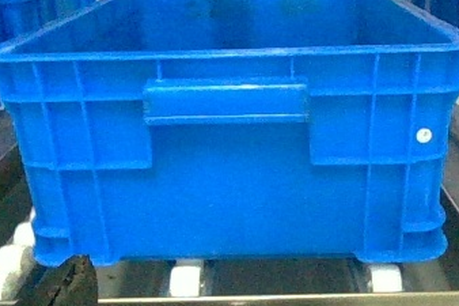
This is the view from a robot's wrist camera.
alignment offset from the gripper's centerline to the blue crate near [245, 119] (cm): left by 2.3; down by 8.3
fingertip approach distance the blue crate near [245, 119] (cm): 22.3
